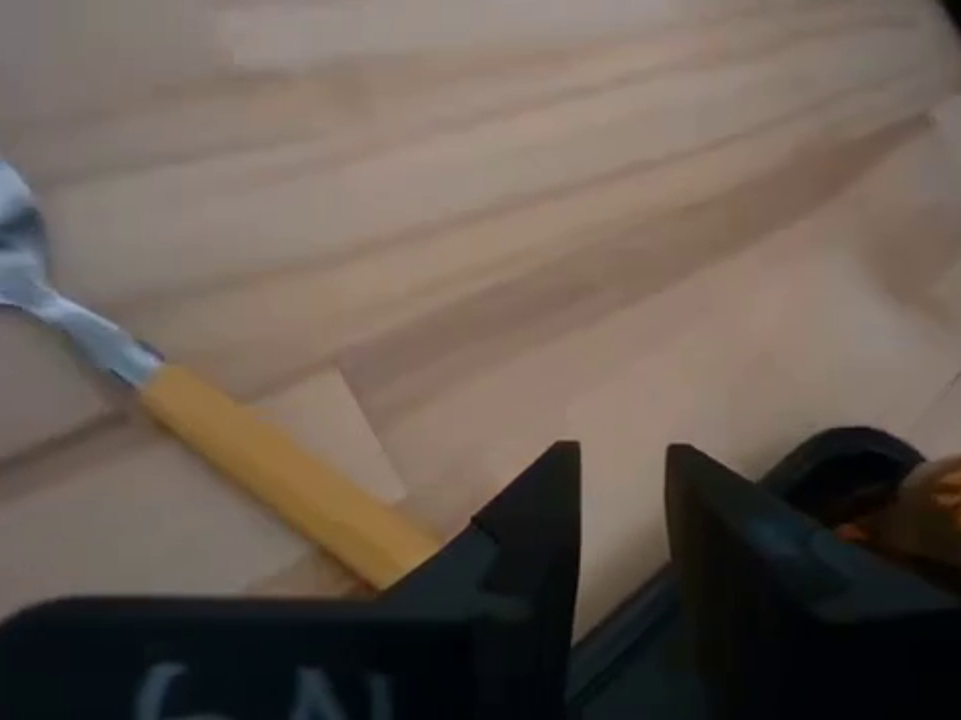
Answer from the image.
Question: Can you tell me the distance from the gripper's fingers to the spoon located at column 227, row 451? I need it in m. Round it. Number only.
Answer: 0.11

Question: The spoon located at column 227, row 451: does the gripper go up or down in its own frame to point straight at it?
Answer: down

